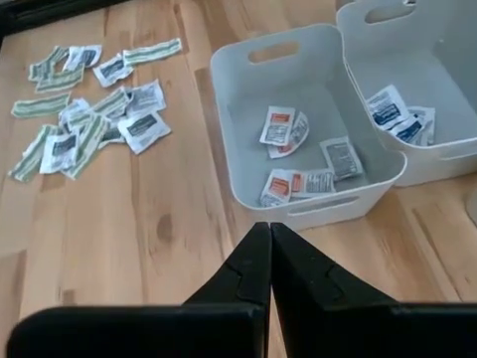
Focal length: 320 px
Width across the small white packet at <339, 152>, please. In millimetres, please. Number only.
31

